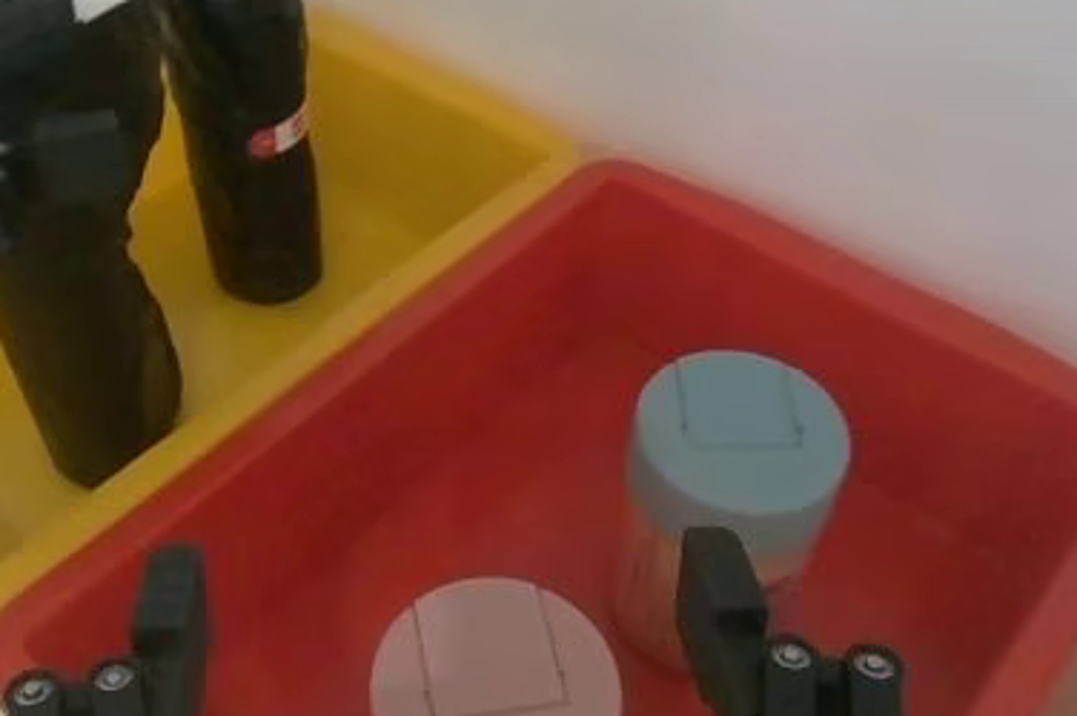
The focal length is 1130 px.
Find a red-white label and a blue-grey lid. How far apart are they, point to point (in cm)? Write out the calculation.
Red-white label: at (264, 144), depth ≈ 35.6 cm
Blue-grey lid: at (737, 436), depth ≈ 25.5 cm
Gap across the image ≈ 14.4 cm
Depth gap = 35.6 - 25.5 = 10.1 cm
Straight-line distance = sqrt(gap across the image^2 + depth gap^2) = sqrt(14.4^2 + 10.1^2) = 17.6 cm
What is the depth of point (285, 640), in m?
0.314
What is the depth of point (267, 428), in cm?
28.2
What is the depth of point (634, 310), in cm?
36.5
